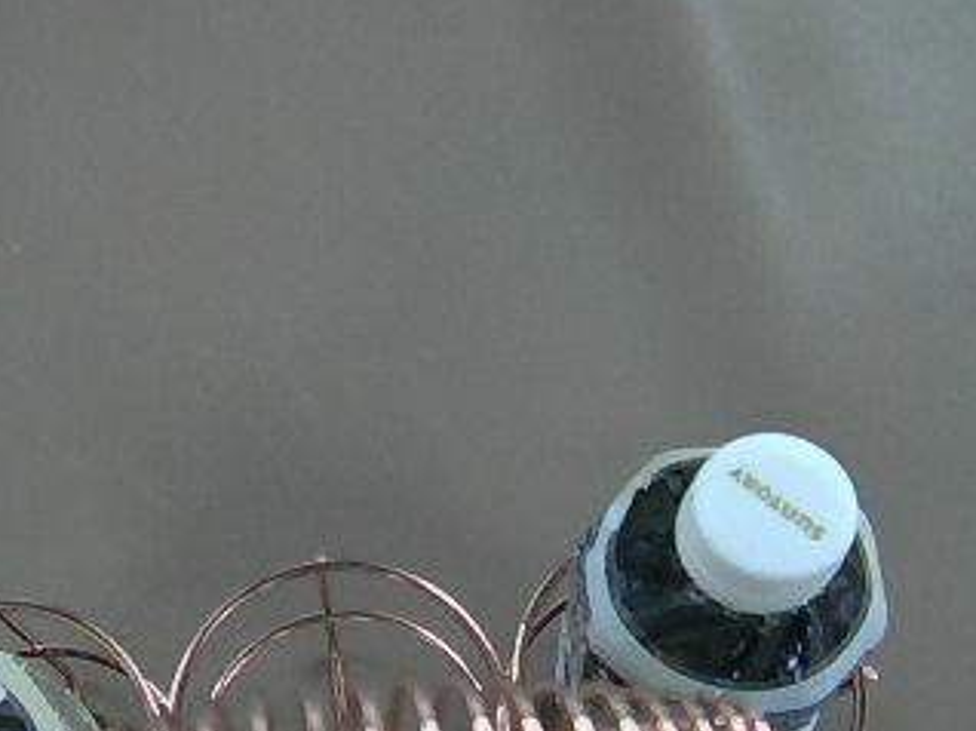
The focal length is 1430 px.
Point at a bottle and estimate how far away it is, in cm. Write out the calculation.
Location: (725, 585)
Endpoints: (595, 526), (882, 635)
Span in the image = √((882 − 595)² + (635 − 526)²) = 307 px
Physical span ≈ 6.1 cm
Depth = focal length × physical span / span in the image = 1430 × 6.1 / 307 = 28.4 cm
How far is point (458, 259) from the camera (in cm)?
51.3
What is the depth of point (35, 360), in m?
0.51
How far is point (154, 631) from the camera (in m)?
0.48
